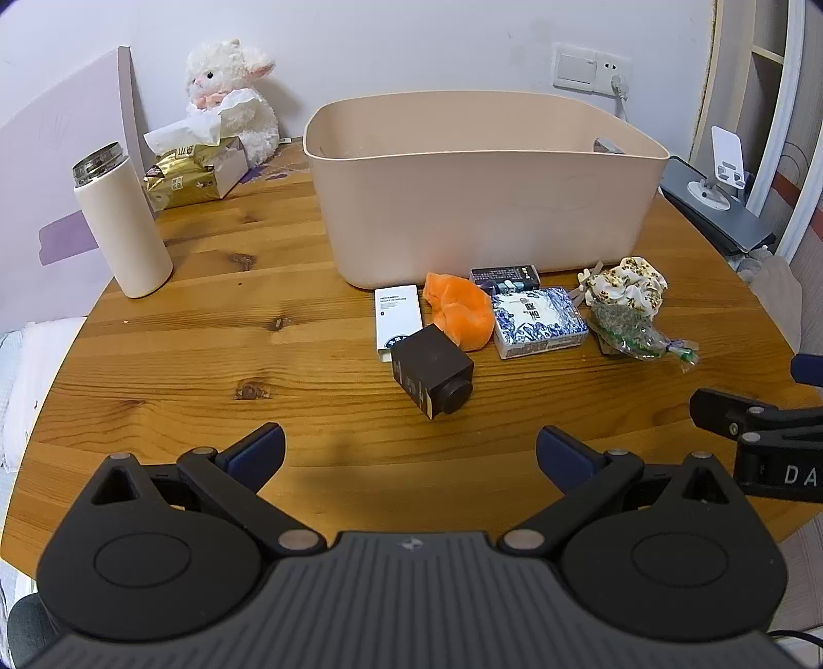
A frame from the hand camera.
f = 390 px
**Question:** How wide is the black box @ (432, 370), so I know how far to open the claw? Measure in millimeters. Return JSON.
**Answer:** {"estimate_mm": 52}

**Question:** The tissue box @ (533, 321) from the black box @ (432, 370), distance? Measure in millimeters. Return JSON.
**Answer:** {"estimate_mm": 84}

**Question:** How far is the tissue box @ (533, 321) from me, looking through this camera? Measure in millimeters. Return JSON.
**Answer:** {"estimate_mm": 252}

